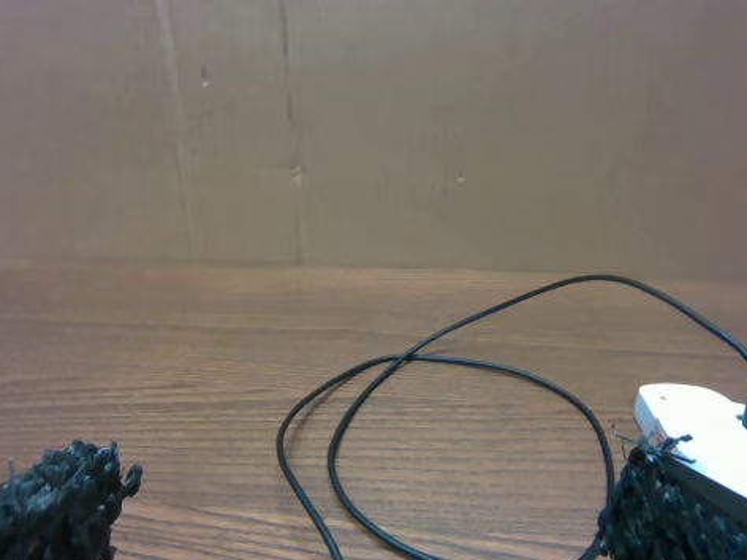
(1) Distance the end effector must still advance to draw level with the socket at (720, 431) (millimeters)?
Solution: 157mm
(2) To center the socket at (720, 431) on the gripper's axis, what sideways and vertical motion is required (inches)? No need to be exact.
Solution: right by 8in, down by 5in
